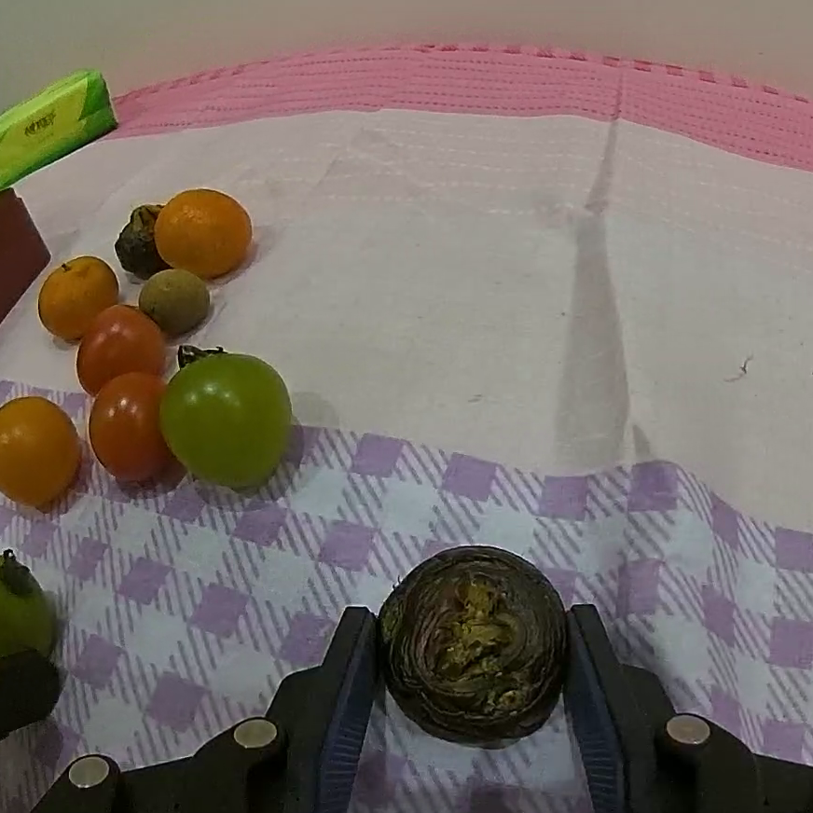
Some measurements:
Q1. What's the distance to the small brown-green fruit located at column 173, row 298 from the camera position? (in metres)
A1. 0.177 metres

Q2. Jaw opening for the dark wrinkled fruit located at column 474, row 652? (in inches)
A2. 1.5 inches

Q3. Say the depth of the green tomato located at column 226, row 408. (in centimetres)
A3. 13.0 centimetres

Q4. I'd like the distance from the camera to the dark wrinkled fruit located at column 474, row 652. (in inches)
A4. 4.1 inches

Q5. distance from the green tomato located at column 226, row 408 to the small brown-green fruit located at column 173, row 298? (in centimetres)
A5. 8.0 centimetres

